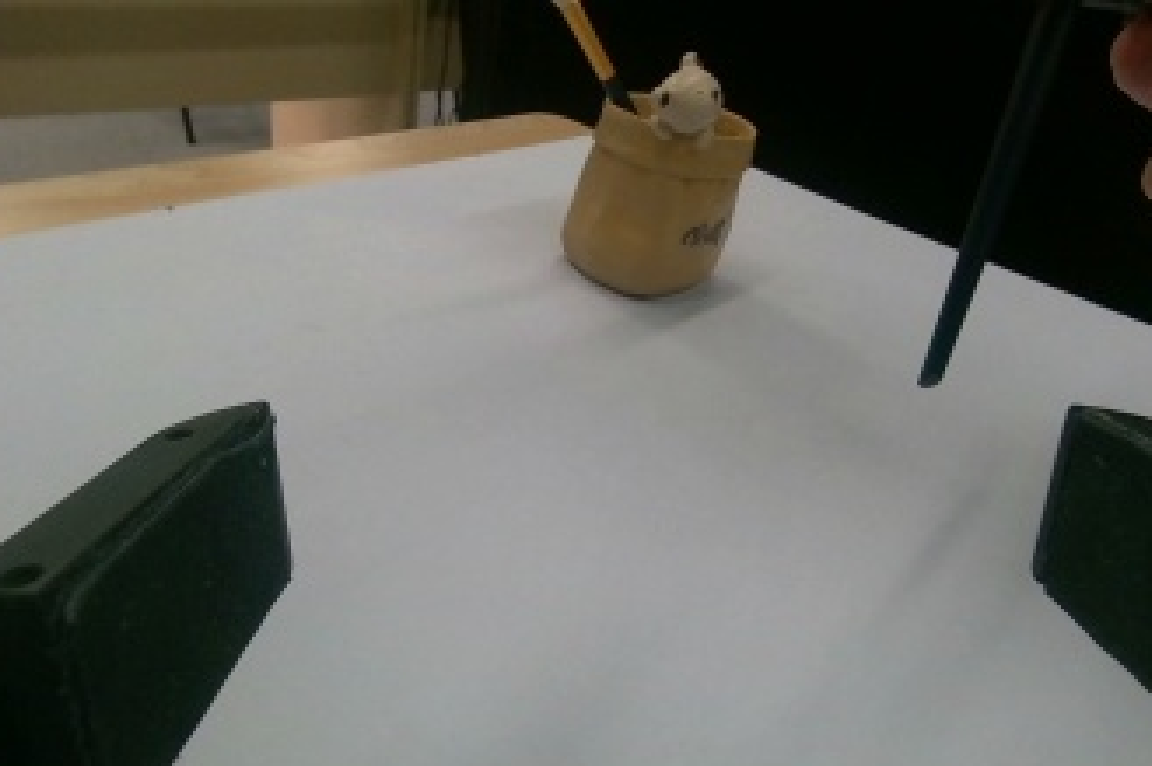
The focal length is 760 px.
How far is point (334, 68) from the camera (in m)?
1.598
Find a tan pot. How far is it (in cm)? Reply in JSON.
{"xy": [649, 211], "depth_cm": 33.6}
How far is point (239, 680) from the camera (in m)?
0.169
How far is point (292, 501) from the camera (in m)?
0.215
